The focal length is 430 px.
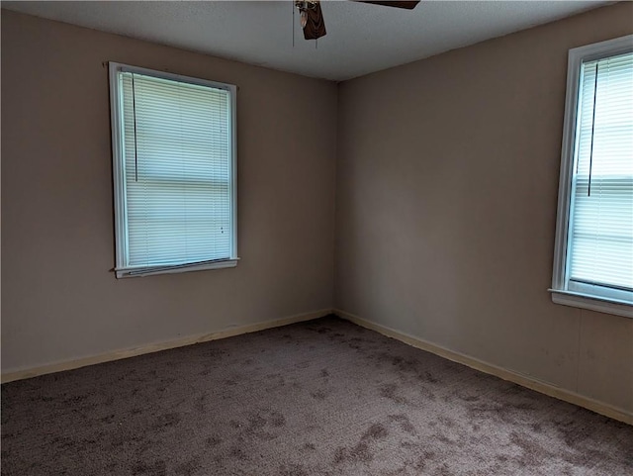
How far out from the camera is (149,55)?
333cm

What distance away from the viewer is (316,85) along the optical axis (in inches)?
170

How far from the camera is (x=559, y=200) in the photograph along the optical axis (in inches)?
108

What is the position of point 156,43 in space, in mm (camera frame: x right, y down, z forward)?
(-1248, -1523, 3334)

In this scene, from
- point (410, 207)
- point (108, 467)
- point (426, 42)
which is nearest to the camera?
point (108, 467)

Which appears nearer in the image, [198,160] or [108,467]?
[108,467]

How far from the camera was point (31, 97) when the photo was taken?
9.48 feet

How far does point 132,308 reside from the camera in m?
3.41

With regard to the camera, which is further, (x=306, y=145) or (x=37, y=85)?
(x=306, y=145)

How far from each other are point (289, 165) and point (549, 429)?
2.98 m

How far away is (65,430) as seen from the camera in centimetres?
236

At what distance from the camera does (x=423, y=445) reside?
2.27 meters

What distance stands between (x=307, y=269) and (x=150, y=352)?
1687mm

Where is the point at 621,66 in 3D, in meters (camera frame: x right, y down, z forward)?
(1.77, -0.99, 2.48)

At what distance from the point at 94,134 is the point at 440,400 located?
120 inches

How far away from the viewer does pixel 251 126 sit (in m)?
3.91

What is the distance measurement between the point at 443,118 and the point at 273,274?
2.10 m

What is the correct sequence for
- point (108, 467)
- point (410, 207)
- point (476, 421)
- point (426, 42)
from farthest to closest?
point (410, 207) → point (426, 42) → point (476, 421) → point (108, 467)

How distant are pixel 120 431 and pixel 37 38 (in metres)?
2.61

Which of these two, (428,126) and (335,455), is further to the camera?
(428,126)

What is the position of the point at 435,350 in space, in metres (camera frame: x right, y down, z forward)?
(1.00, 0.95, 3.58)

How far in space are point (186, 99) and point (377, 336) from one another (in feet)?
8.79

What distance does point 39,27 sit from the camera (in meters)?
2.89
